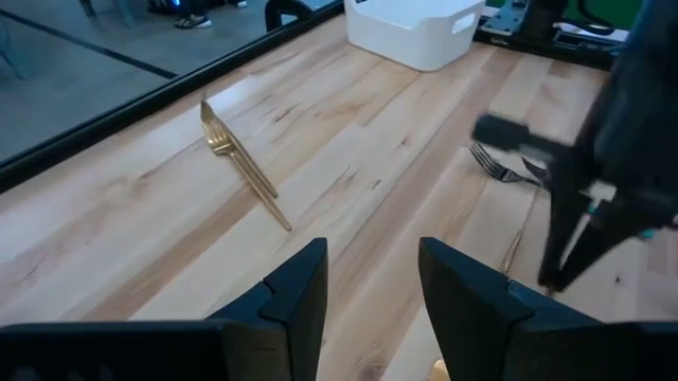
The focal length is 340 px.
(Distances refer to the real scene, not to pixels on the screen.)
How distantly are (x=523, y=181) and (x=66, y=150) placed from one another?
19.78 inches

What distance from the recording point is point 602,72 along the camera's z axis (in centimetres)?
51.4

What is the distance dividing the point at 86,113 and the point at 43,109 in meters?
0.292

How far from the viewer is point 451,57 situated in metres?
0.527

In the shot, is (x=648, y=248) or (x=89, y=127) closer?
(x=648, y=248)

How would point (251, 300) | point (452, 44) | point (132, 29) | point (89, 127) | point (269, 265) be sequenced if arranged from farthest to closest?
point (132, 29) > point (452, 44) > point (89, 127) > point (269, 265) > point (251, 300)

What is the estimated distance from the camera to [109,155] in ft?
1.277

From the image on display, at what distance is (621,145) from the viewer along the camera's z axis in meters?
0.188

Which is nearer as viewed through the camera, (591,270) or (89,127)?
(591,270)

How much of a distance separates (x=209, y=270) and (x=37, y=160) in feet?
0.832

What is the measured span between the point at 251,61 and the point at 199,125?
0.177 m

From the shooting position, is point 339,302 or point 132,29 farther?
point 132,29

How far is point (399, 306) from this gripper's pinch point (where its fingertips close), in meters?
0.169

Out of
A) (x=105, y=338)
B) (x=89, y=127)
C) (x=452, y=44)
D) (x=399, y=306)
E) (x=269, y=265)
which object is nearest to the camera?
(x=105, y=338)

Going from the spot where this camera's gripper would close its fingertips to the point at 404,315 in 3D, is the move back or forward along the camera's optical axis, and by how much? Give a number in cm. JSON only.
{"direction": "forward", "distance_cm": 14.6}

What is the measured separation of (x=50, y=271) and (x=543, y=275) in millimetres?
388

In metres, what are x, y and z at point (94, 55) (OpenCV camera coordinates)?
(-1.856, -1.039, 2.544)

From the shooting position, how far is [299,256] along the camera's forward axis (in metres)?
0.091

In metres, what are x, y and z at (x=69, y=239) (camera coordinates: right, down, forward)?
(-0.247, 0.041, 0.307)

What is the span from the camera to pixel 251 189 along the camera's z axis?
0.350m

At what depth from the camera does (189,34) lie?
2.783 meters

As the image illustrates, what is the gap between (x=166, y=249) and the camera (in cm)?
29.9

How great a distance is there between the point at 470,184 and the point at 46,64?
127.03 inches

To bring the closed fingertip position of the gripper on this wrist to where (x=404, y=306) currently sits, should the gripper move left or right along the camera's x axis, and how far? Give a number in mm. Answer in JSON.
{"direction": "right", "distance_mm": 37}

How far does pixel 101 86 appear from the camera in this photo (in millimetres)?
2223

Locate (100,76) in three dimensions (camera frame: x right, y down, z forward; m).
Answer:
(-1.653, -0.801, 2.316)

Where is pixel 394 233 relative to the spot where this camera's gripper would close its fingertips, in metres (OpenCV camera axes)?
(0.037, 0.016, 0.200)
